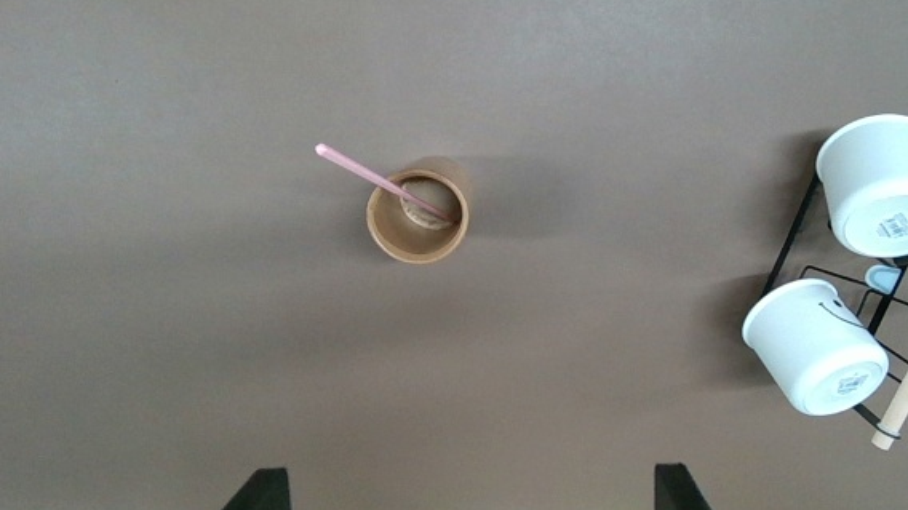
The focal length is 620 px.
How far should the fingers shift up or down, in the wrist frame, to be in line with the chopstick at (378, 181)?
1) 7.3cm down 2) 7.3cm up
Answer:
2
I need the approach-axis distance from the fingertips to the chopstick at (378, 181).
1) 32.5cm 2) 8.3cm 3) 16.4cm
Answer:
1
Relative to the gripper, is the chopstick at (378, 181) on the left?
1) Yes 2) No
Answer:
1
